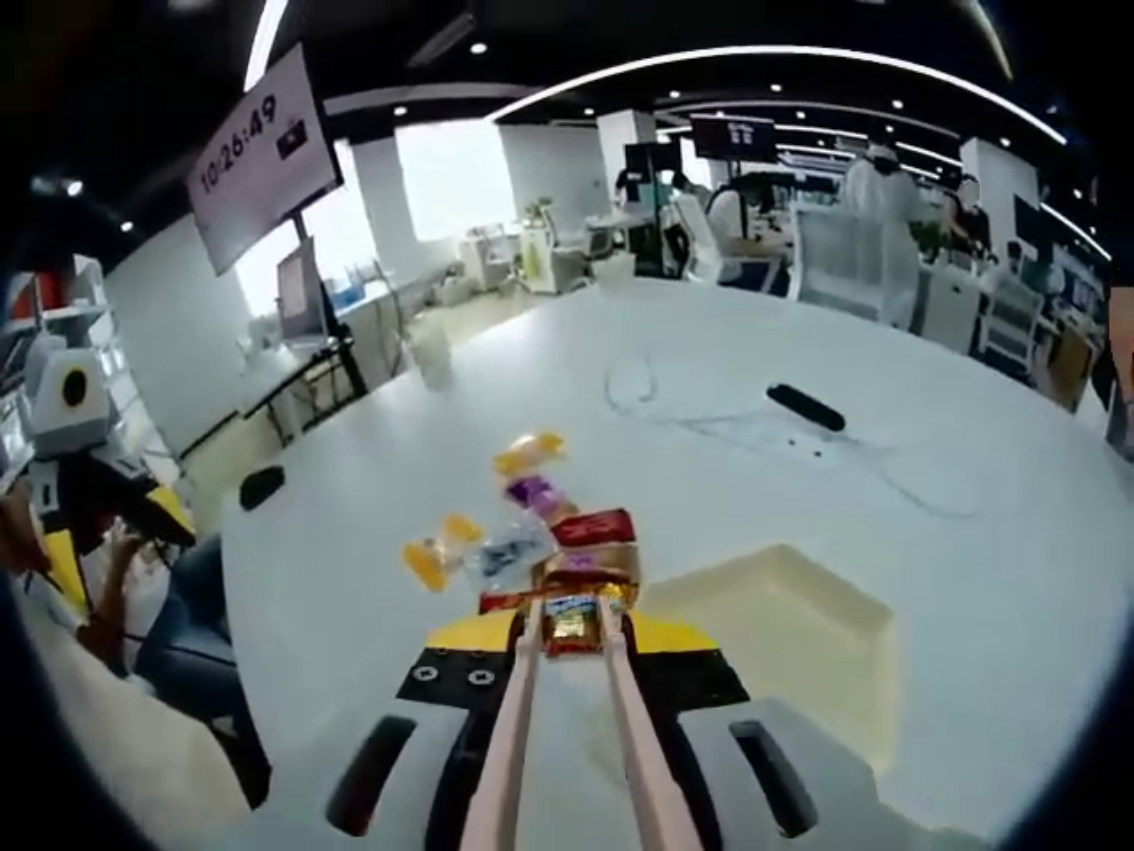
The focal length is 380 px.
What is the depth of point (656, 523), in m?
0.33
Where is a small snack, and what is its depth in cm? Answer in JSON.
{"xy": [528, 451], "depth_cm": 41.2}
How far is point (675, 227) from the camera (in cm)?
366.2
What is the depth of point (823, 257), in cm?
115.5
